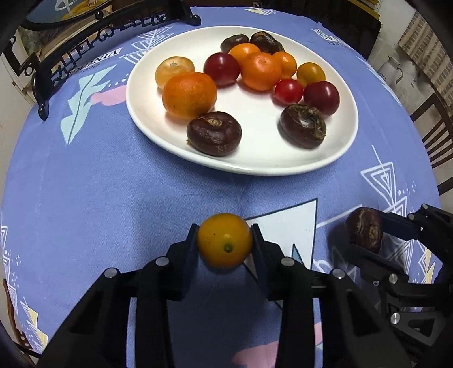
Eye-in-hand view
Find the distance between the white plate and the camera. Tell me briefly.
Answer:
Roughly 0.106 m.
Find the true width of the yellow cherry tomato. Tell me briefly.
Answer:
About 0.033 m, judging by the image.
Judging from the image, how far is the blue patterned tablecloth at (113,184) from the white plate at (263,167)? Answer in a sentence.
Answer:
The distance is about 0.130 m.
